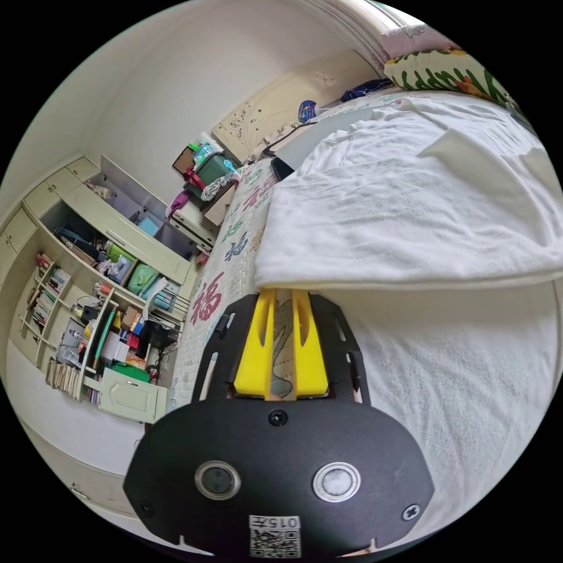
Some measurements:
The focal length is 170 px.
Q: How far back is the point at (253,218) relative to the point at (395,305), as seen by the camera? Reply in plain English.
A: By about 391 mm.
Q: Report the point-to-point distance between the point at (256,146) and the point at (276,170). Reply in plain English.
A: My estimate is 1524 mm.
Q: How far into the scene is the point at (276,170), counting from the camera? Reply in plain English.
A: Around 656 mm.
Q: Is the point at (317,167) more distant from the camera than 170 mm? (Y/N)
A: Y
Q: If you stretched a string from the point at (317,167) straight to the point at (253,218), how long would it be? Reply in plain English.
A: About 250 mm.
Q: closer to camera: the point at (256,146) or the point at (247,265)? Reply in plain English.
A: The point at (247,265) is closer.
